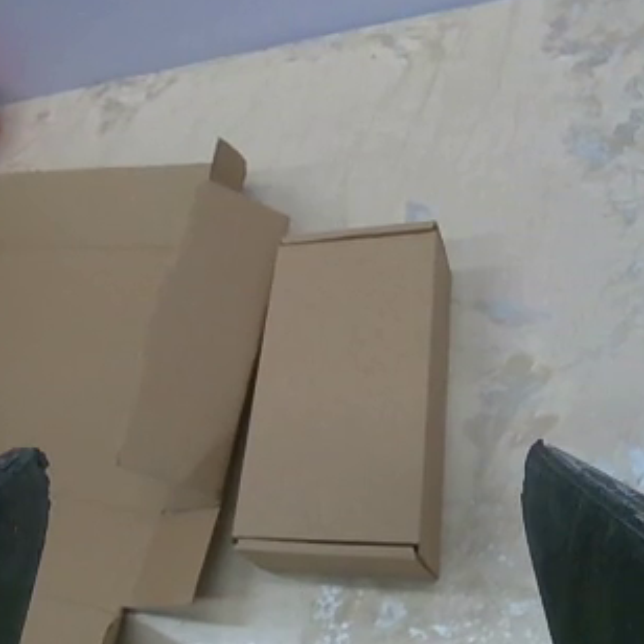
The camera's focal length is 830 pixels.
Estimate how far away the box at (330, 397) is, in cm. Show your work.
Actual size: about 9.8 cm
Edge pixels: (254, 395), (444, 402)
Apparent size = sqrt((444 - 254)^2 + (402 - 395)^2) = 190 px
Distance = focal length * actual size / apparent size = 830 * 9.8 / 190 = 42.8 cm
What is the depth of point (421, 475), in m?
0.38
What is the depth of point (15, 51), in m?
0.66
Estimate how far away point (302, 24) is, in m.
0.61
